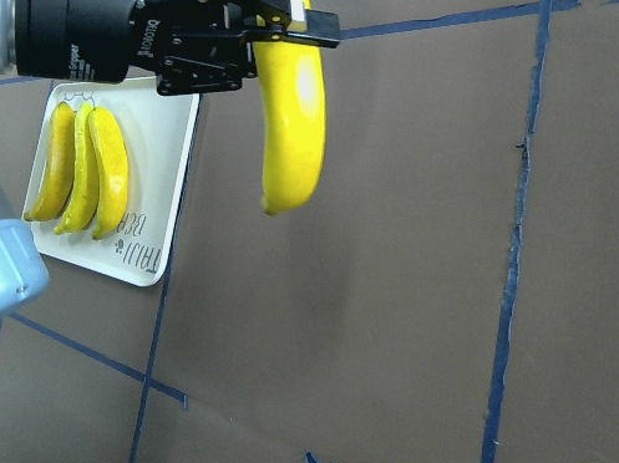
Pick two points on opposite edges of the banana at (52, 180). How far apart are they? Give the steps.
Physical span ≈ 17.1 cm
Endpoints: (42, 220), (72, 111)
Span in the image = √((72 - 42)² + (220 - 111)²) = 113 px
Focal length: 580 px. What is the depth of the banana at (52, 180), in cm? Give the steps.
Depth = focal length × physical span / span in the image = 580 × 17.1 / 113 = 87.8 cm
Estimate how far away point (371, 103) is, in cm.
53.8
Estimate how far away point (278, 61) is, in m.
0.311
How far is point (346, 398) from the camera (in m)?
0.495
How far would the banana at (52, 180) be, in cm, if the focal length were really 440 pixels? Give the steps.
Depth = focal length × physical span / span in the image = 440 × 17.1 / 113 = 66.6 cm
